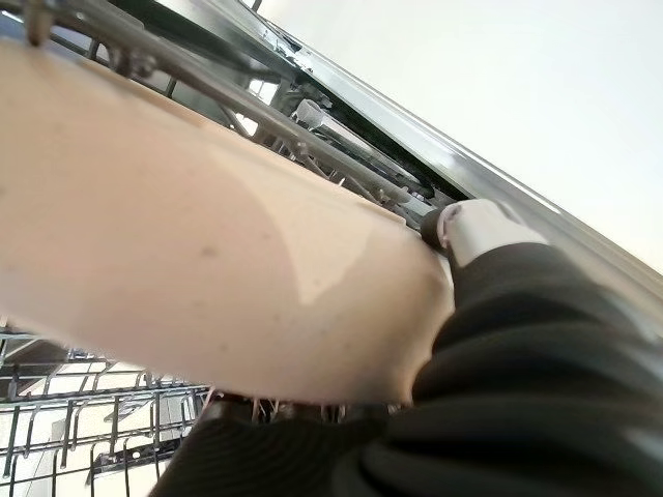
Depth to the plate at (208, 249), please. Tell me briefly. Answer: In camera coordinates, the plate at (208, 249) has a depth of 0.074 m.
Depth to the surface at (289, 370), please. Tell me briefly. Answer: In camera coordinates, the surface at (289, 370) has a depth of 0.083 m.
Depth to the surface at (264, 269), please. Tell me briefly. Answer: In camera coordinates, the surface at (264, 269) has a depth of 0.079 m.
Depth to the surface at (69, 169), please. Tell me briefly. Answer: In camera coordinates, the surface at (69, 169) has a depth of 0.066 m.
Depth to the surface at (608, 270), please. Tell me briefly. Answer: In camera coordinates, the surface at (608, 270) has a depth of 0.179 m.
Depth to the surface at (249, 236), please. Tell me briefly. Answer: In camera coordinates, the surface at (249, 236) has a depth of 0.078 m.
